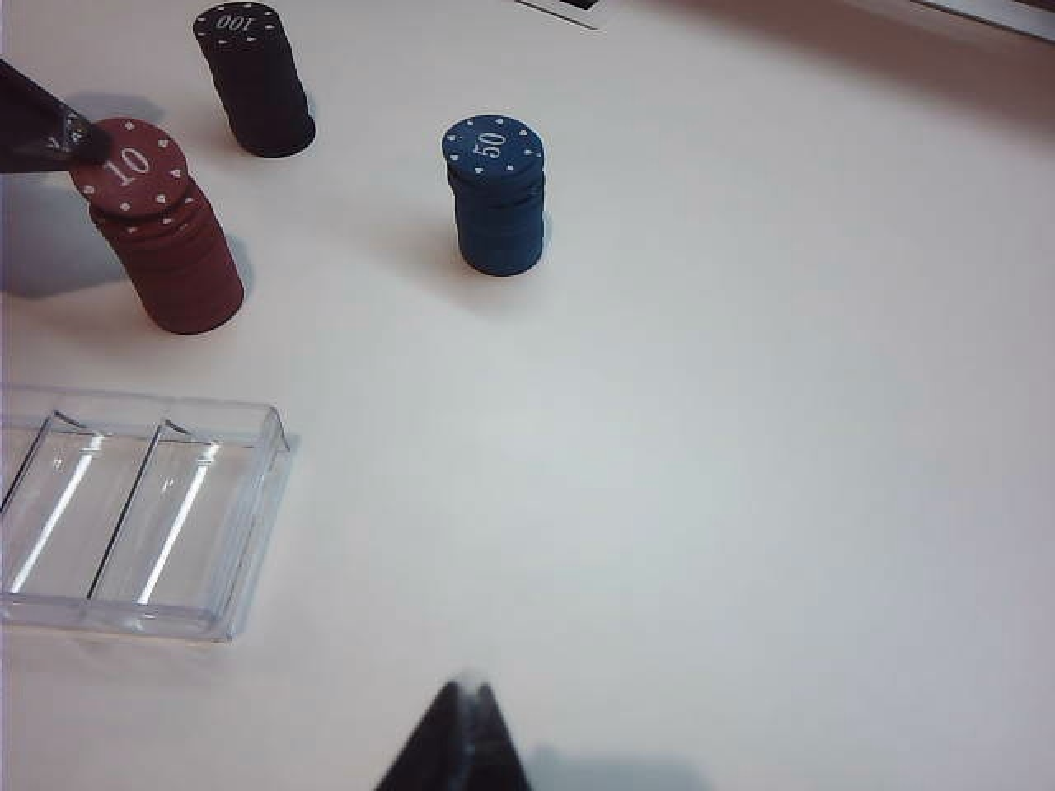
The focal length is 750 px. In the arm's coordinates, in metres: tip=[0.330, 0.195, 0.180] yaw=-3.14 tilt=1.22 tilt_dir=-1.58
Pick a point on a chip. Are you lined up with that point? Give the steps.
Chip: pixel (131, 160)
Where the gripper would land if lowered vertically: below the picture
Offset right in the picture ≈ -0.142 m
Offset up in the picture ≈ 0.204 m
Picture right, in the arm's axes = (cos(yaw), sin(yaw)) = (cos(-3.14), sin(-3.14)) = (-1.000, -0.002)
Picture up, in the arm's axes = (-sin(yaw), cos(yaw)) = (0.002, -1.000)
Move = offset right × picture right + offset up × picture up = -0.142 × (-1.000, -0.002) + 0.204 × (0.002, -1.000) = (0.142, -0.204) m
Goal = tip + move = (0.330, 0.195) + (0.142, -0.204) = (0.472, -0.009) m
Length of the move = √(0.142² + (-0.204)²) = 0.249 m
Lined up (within 0.02 m)? 0.249 ≥ 0.02, so no
